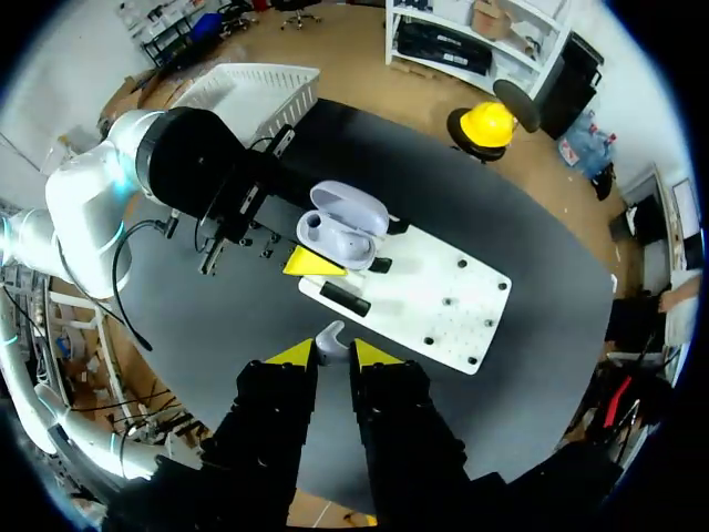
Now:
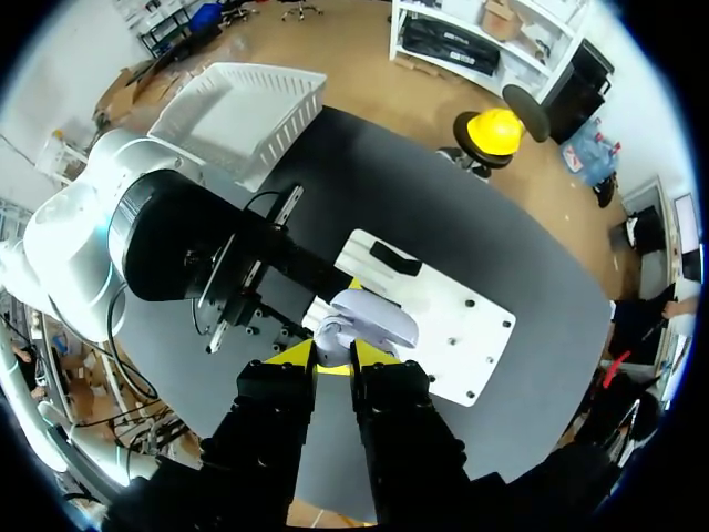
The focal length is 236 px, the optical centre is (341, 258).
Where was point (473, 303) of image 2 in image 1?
[465, 263]
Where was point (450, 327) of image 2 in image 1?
[443, 287]
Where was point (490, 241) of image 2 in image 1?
[478, 207]
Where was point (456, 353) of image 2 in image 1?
[453, 314]
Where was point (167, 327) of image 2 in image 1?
[168, 300]
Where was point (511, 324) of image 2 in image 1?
[507, 286]
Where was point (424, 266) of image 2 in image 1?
[412, 227]
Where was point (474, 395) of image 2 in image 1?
[476, 361]
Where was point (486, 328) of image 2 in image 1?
[482, 289]
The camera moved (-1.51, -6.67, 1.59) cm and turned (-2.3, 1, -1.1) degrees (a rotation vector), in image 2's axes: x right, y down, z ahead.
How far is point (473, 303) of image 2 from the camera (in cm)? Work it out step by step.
Match in image 1: (465, 263)
Lens distortion: too large to triangulate
Estimated depth ≈ 29.2 cm
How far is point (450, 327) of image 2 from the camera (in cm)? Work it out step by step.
Match in image 1: (443, 287)
Lens distortion: too large to triangulate
Estimated depth ≈ 29.7 cm
